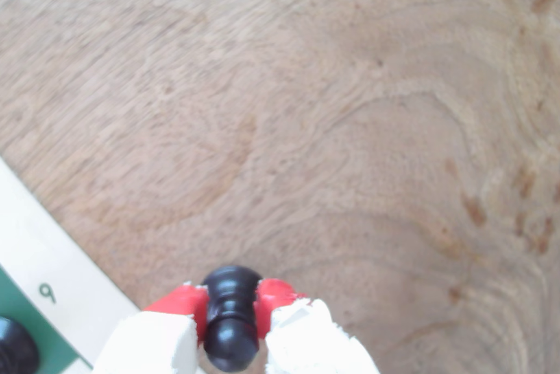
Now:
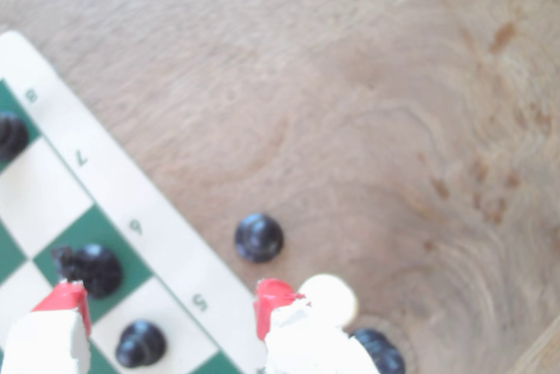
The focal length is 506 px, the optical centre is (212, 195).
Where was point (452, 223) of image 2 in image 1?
[489, 257]
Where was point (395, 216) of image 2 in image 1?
[414, 255]
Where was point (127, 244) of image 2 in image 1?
[39, 316]
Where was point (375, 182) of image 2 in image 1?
[387, 209]
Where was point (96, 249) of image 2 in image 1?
[0, 322]
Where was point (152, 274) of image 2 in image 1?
[75, 355]
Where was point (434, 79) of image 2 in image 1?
[467, 50]
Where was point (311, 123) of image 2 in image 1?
[290, 124]
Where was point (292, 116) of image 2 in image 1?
[261, 114]
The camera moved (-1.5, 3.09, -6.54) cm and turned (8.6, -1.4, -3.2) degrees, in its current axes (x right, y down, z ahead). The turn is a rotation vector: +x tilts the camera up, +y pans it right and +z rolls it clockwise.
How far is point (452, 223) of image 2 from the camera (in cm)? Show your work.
Match in image 1: (489, 257)
Lens distortion: too large to triangulate
Depth ≈ 18.9 cm
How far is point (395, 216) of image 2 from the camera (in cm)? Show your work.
Match in image 1: (414, 255)
Lens distortion: too large to triangulate
Depth ≈ 19.0 cm
